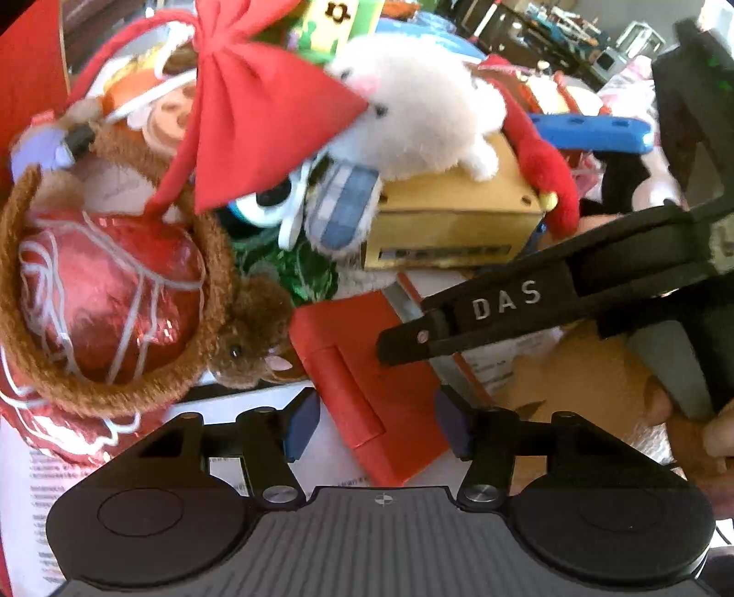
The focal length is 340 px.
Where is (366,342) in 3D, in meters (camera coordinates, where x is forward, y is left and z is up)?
(0.157, 0.007, -0.014)

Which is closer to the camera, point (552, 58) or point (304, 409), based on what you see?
point (304, 409)

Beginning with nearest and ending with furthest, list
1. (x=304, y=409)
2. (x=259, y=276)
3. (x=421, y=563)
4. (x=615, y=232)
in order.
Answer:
(x=421, y=563) < (x=615, y=232) < (x=304, y=409) < (x=259, y=276)

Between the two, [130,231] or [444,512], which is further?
[130,231]

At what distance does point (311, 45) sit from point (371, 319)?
0.567ft

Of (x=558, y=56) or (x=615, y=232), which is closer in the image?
(x=615, y=232)

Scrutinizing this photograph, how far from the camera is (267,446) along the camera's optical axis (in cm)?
8.0

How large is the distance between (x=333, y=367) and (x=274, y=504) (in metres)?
0.090

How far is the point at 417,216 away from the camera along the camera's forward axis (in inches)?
6.87

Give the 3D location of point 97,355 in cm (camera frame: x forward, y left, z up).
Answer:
(10.3, 11.5, -1.7)

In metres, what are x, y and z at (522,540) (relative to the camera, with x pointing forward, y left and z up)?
(0.044, -0.023, -0.037)

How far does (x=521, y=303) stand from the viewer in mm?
95

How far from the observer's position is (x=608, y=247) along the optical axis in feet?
0.250

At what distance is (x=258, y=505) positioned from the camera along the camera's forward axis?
2.19 inches

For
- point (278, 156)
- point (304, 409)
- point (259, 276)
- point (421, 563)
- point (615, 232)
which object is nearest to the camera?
point (421, 563)

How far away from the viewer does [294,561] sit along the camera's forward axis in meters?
0.041

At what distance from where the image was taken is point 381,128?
5.61 inches

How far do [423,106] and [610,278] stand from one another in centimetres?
11.3

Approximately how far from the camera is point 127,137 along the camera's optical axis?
0.163 m

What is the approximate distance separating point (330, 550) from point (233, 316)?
133mm

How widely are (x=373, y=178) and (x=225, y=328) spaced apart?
10.0 cm

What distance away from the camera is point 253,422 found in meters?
0.091

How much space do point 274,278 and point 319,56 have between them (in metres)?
0.140
